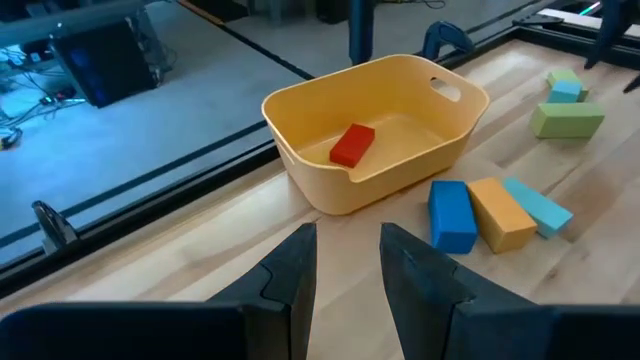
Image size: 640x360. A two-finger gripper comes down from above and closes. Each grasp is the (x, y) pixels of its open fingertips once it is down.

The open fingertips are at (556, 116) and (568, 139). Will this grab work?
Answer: Yes

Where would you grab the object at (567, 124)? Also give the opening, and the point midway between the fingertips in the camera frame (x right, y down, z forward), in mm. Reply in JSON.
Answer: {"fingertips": [[523, 125], [603, 128]], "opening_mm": 85, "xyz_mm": [286, -67, 382]}

